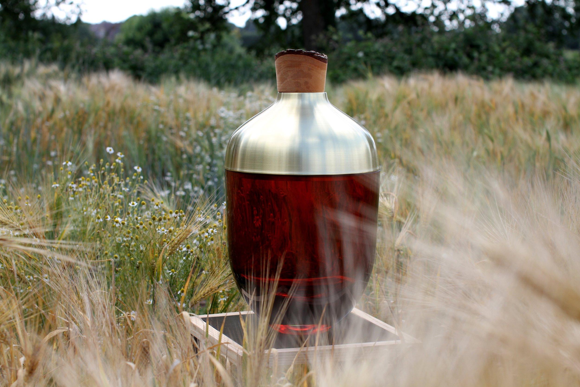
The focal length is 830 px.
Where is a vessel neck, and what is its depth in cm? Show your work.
Position in the image: (302, 97)
Edges: (276, 97), (327, 97)
Size in the image = 327 - 276 = 51 px
Real size ≈ 9.2 cm
Distance = focal length * real size / size in the image = 830 * 9.2 / 51 = 149.7 cm
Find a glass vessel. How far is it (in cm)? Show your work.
Position in the image: (301, 203)
Edges: (301, 52), (301, 333)
Size in the image = 333 - 52 = 281 px
Real size ≈ 49.0 cm
Distance = focal length * real size / size in the image = 830 * 49.0 / 281 = 144.7 cm
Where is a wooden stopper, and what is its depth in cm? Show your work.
Position in the image: (300, 71)
Edges: (276, 69), (325, 72)
Size in the image = sqrt((325 - 276)^2 + (72 - 69)^2) = 49 px
Real size ≈ 8.8 cm
Distance = focal length * real size / size in the image = 830 * 8.8 / 49 = 149.1 cm
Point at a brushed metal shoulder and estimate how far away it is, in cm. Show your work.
Position in the image: (301, 140)
Edges: (230, 139), (373, 140)
Size in the image = sqrt((373 - 230)^2 + (140 - 139)^2) = 143 px
Real size ≈ 24.8 cm
Distance = focal length * real size / size in the image = 830 * 24.8 / 143 = 143.9 cm
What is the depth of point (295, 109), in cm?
145.8
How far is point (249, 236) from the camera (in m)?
1.46
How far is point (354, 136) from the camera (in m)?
1.44
